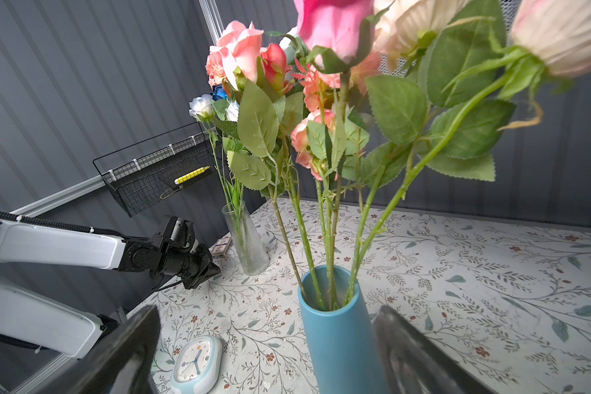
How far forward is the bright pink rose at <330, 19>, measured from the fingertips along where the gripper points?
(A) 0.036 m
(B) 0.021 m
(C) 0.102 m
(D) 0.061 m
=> (C)
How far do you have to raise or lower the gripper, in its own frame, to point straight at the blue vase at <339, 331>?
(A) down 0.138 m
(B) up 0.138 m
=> (A)
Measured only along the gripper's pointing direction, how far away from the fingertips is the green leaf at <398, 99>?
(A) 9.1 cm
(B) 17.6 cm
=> (A)
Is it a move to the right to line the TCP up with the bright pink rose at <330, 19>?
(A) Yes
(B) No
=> (A)
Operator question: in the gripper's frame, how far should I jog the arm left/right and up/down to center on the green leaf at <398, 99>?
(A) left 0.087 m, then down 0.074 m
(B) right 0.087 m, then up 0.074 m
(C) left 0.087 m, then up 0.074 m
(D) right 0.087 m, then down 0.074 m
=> (B)
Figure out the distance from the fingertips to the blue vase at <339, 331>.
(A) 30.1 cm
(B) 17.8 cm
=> (B)
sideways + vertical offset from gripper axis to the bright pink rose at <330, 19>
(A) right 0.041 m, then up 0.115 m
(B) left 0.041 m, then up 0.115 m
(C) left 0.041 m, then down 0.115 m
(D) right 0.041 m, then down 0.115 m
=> (A)
